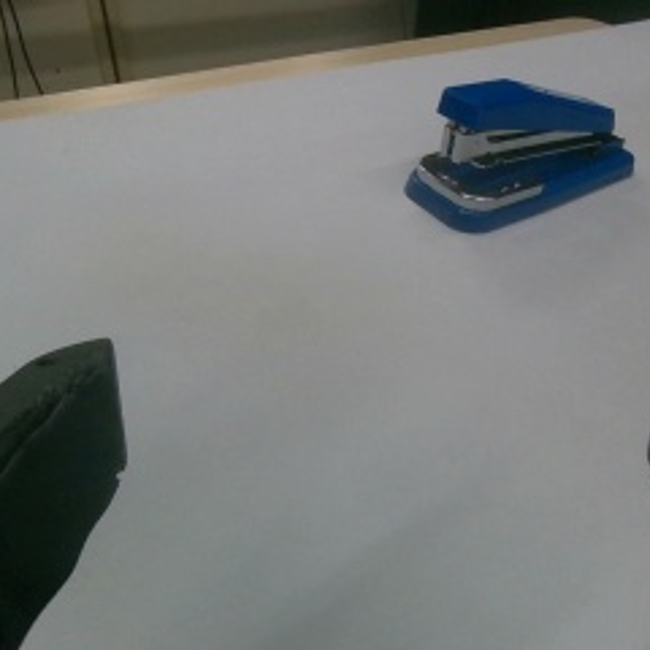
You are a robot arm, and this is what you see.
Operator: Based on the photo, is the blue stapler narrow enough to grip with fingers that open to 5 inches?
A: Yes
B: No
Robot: A
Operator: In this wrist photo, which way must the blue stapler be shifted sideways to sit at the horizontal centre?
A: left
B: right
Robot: A
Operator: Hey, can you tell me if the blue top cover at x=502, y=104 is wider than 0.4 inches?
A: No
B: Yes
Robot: B
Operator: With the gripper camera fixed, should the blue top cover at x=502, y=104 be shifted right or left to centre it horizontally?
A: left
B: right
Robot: A
